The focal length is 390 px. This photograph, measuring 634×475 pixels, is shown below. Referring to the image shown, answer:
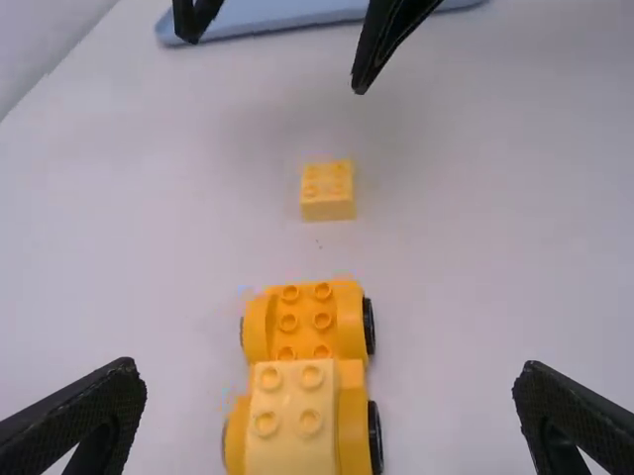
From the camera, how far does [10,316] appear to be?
0.245 m

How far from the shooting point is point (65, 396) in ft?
0.233

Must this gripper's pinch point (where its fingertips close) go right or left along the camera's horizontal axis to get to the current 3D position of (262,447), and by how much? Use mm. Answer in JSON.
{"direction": "left", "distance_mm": 23}

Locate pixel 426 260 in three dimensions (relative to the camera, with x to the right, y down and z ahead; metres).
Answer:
(0.056, 0.011, 0.216)

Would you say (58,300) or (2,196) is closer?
(58,300)

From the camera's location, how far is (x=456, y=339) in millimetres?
187

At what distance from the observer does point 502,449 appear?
15.6 cm

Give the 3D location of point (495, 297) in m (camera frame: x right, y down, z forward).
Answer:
(0.087, 0.029, 0.196)

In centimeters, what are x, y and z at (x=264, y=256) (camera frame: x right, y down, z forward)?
(-3.8, 0.9, 23.8)

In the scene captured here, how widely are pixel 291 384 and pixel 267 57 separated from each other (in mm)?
350

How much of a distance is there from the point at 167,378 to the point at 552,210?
233 millimetres

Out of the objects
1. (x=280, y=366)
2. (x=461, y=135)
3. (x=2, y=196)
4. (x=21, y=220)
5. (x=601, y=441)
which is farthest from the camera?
(x=2, y=196)

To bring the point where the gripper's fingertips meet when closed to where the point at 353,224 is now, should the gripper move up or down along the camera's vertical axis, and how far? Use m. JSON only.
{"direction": "up", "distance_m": 0.045}

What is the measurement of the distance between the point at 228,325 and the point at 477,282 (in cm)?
13.7

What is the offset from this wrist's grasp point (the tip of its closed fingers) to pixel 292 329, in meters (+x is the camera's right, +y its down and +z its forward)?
(-0.016, 0.006, 0.083)

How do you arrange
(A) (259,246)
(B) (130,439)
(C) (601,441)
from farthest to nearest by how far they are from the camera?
(A) (259,246) → (B) (130,439) → (C) (601,441)

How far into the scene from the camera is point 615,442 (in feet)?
0.207

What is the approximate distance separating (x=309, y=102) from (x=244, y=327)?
22.3cm

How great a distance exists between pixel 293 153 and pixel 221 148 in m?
0.064

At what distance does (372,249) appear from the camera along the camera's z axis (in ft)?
0.745

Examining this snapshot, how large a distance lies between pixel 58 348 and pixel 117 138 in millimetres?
206

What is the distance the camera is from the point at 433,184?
25.0 cm

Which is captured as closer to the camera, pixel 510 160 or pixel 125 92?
pixel 510 160

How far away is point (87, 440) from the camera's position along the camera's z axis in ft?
0.269

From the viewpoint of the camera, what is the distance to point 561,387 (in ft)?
0.252

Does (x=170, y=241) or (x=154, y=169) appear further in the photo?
(x=154, y=169)

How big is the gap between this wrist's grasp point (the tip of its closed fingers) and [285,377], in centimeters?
5.9
